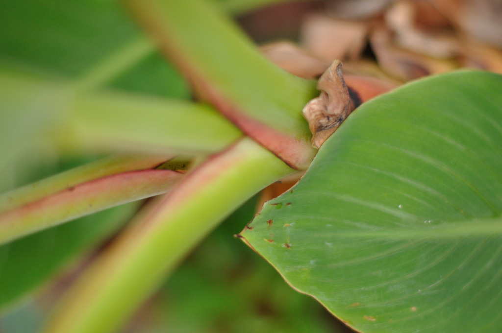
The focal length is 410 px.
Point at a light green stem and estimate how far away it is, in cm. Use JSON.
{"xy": [144, 124], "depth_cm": 16.9}
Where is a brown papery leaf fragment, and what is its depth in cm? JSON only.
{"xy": [328, 105], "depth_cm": 18.8}
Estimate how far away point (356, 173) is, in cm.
17.9
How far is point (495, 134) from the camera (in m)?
0.190
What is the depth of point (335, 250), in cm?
17.8
